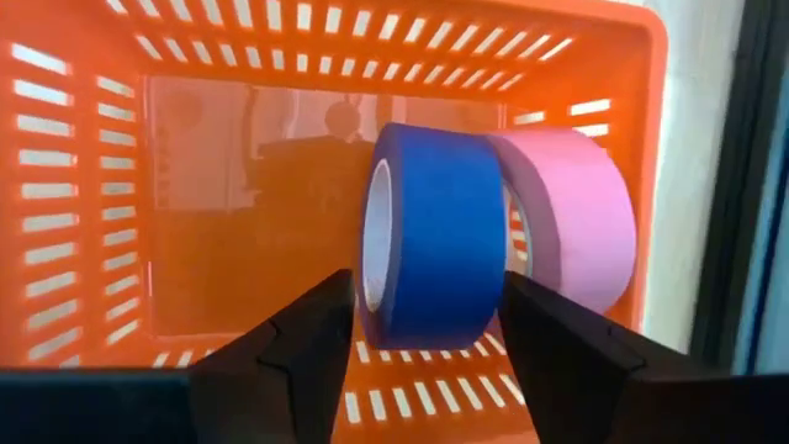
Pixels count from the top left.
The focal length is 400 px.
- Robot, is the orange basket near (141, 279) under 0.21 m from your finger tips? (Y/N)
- Y
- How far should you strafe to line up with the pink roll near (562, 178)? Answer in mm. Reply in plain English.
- The TCP must translate sideways to align with the pink roll near (562, 178), by 29 mm to the right.
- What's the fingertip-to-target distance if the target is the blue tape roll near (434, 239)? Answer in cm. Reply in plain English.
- The blue tape roll near (434, 239) sits 3.0 cm from the gripper's fingertips.
